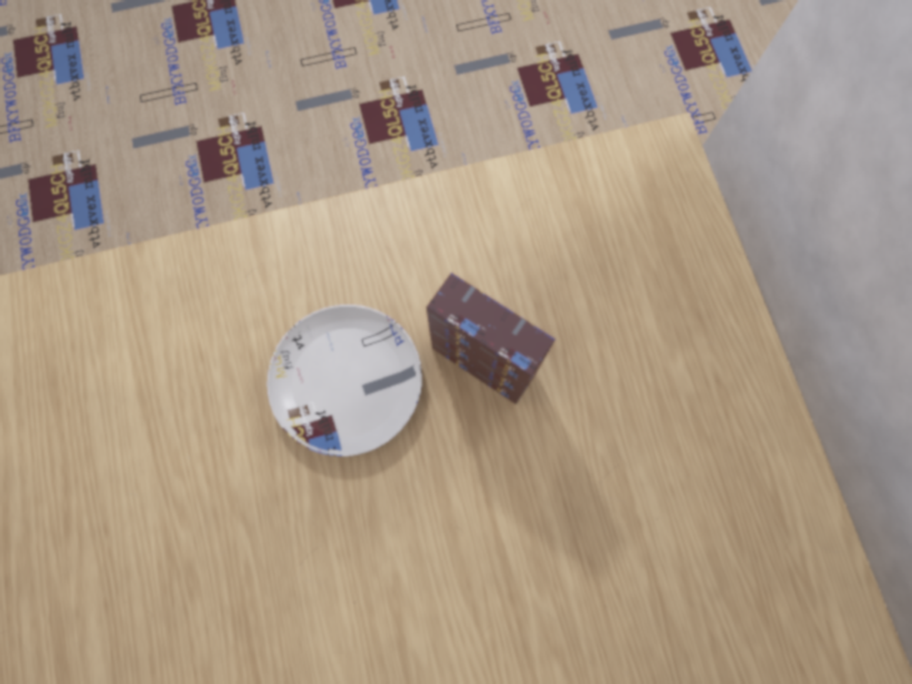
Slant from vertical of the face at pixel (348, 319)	54 degrees
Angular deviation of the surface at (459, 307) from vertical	90 degrees
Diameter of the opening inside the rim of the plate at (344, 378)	0.151 m
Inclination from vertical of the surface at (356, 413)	90 degrees
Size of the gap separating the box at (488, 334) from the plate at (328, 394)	0.016 m
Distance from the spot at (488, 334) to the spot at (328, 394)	0.212 m
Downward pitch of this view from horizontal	75 degrees
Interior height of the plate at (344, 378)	0.018 m
